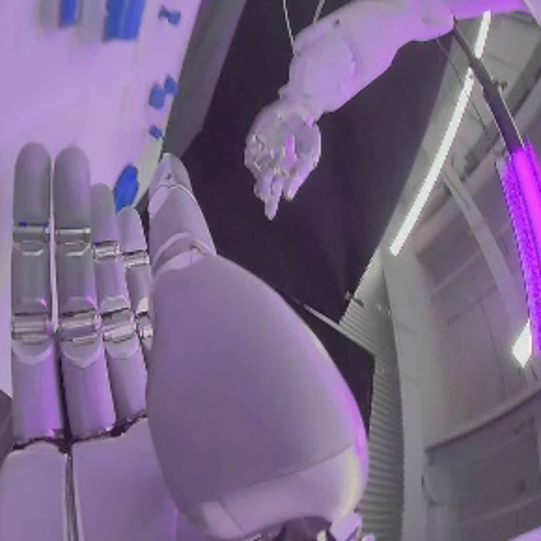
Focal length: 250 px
How far away from the viewer does pixel [234, 239] sit?
Answer:
1126 mm.
am i right that pixel [413, 340] is further from camera than pixel [390, 148]
Yes or no?
Answer:
yes
Find the distance between pixel [409, 269] and the camera.
Answer:
That's 2481 mm.
Tell me the distance from the viewpoint to pixel [69, 51].
Answer:
About 96 mm.
What's the length of the vector from pixel [390, 148] to pixel [413, 340]?
Answer:
Approximately 1433 mm.
In this picture, how far from the camera is pixel [228, 90]?
Answer:
Close to 746 mm.
What's the z-distance of pixel [235, 73] from the camera?
Answer:
Roughly 712 mm from the viewpoint.
